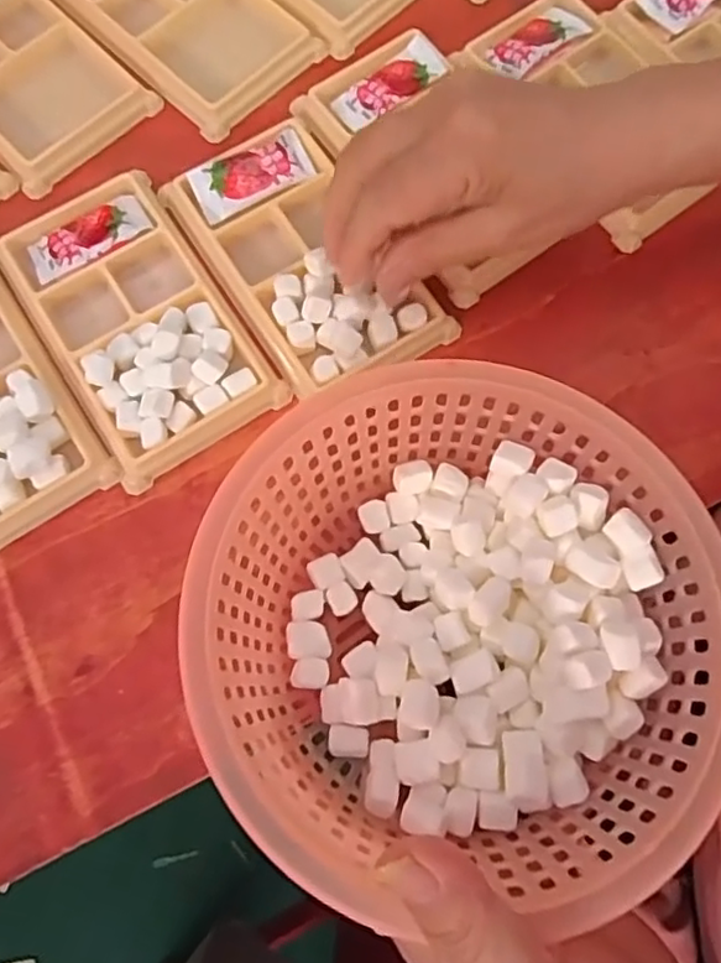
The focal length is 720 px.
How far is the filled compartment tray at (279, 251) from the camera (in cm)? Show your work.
Opposite edges: (230, 148), (380, 364)
True span ≈ 12.0 cm
Span in pixels = √((380 - 230)² + (364 - 148)²) = 263 px
Depth = focal length · true span / span in pixels = 720 · 12.0 / 263 = 32.9 cm
